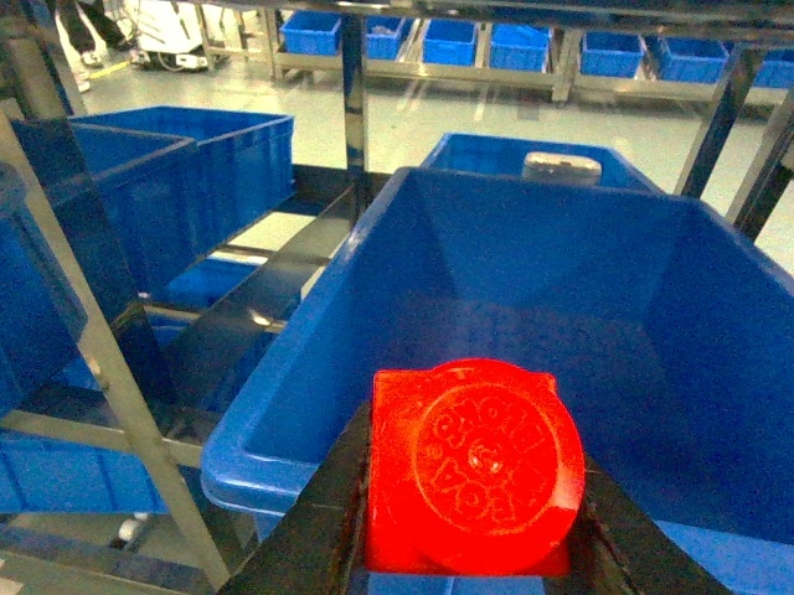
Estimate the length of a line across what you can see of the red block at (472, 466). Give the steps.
True span ≈ 3.0 cm
Edge pixels: (370, 463), (585, 470)
Span in the image = sqrt((585 - 370)^2 + (470 - 463)^2) = 215 px
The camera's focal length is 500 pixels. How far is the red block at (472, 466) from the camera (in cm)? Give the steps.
Distance from the camera = focal length * true span / span in the image = 500 * 3.0 / 215 = 7.0 cm
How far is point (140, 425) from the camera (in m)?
0.43
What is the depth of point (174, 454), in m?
0.45
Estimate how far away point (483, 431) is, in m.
0.07
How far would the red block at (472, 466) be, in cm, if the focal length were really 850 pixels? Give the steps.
Distance from the camera = focal length * true span / span in the image = 850 * 3.0 / 215 = 11.9 cm
